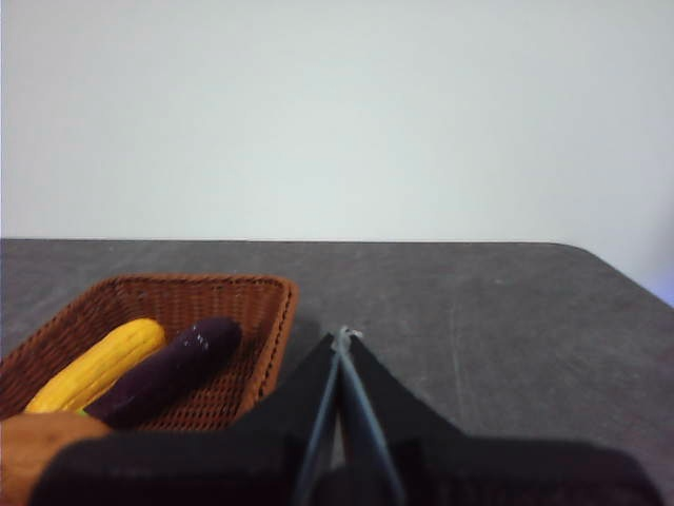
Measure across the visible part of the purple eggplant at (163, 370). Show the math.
True size ≈ 3.8 cm
Edges: (151, 354), (181, 395)
Apparent size = √((181 − 151)² + (395 − 354)²) = 51 px
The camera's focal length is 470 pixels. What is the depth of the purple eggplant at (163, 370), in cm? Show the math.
Depth = focal length × true size / apparent size = 470 × 3.8 / 51 = 35.0 cm
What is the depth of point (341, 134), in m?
0.706
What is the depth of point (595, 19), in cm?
64.0
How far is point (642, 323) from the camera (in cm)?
52.6
